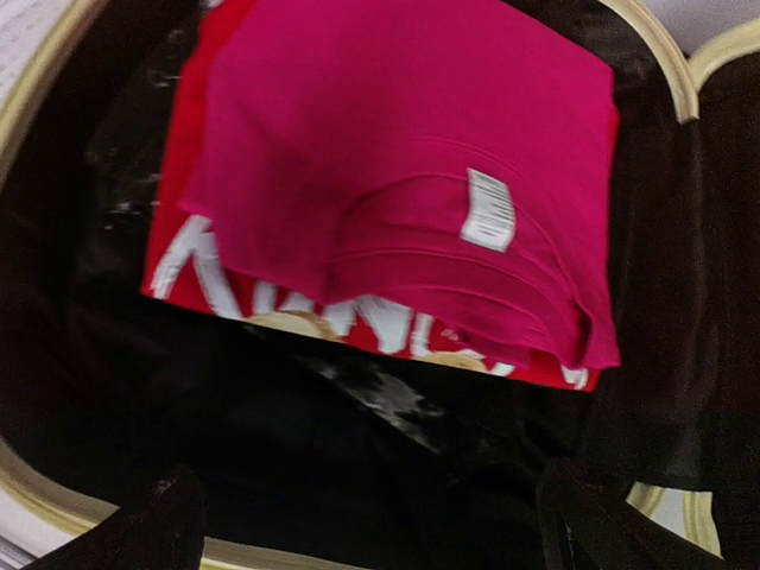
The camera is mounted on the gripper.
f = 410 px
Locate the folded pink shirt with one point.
<392, 156>
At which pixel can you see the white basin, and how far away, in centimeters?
There isn't a white basin in this view.
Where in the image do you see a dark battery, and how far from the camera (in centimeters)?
I don't see the dark battery anywhere in the frame.
